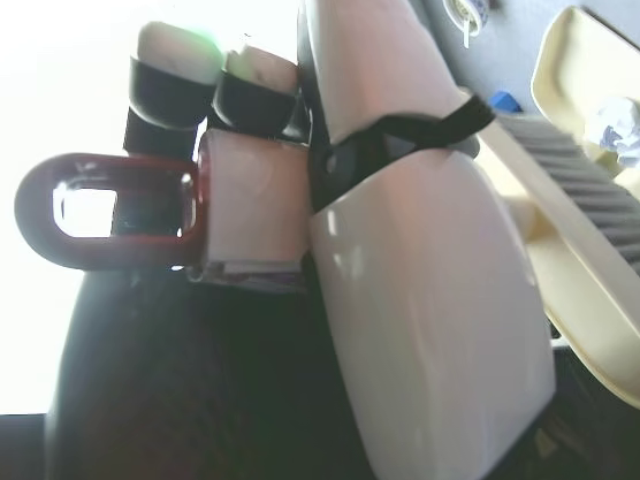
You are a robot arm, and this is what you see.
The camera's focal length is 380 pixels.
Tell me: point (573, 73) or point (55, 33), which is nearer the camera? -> Point (573, 73).
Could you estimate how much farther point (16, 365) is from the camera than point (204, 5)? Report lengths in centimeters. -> ~17.0 cm.
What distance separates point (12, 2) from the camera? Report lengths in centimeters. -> ~33.9 cm.
